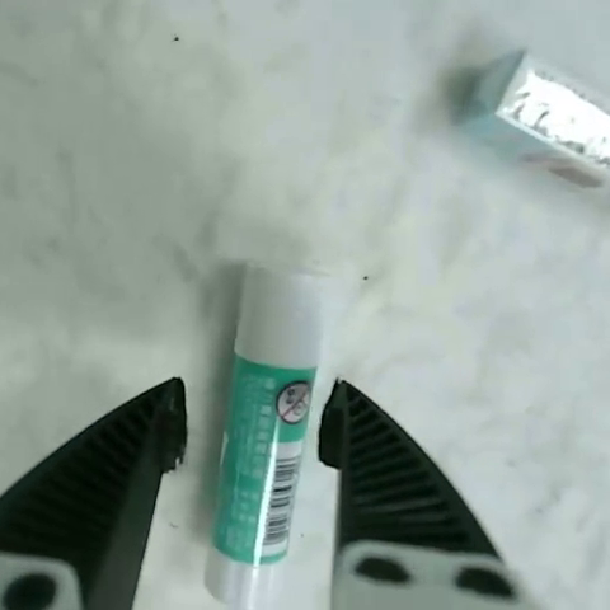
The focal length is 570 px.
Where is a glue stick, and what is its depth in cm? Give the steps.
Location: (278, 337)
Opposite edges: (225, 435), (301, 445)
Apparent size = sqrt((301 - 225)^2 + (445 - 435)^2) = 77 px
Physical size: about 1.9 cm
Depth = focal length * physical size / apparent size = 570 * 1.9 / 77 = 14.1 cm
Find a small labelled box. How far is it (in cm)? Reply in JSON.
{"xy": [530, 111], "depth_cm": 14.2}
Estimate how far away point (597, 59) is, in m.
0.148
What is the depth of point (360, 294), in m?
0.154
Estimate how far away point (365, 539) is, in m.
0.083
